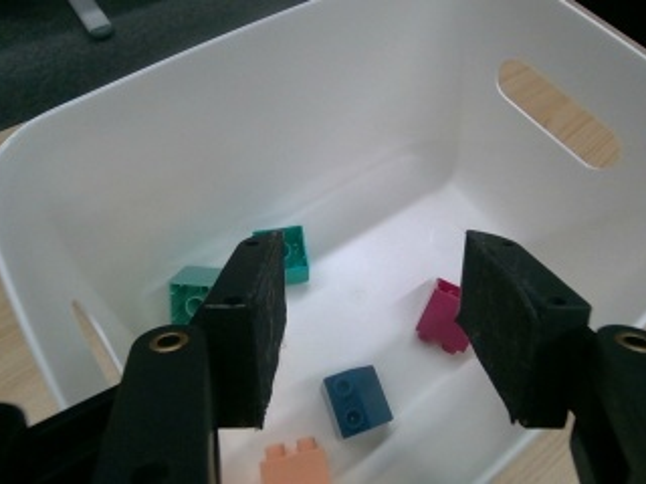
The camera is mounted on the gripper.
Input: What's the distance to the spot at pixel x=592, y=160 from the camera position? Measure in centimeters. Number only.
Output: 35.4
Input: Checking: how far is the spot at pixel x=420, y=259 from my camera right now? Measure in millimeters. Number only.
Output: 300
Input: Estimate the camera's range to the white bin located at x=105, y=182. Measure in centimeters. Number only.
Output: 19.6
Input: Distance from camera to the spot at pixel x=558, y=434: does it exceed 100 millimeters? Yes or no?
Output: yes
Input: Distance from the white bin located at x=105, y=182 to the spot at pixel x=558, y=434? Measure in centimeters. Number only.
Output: 28.1
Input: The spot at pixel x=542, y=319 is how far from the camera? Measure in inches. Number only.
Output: 2.8
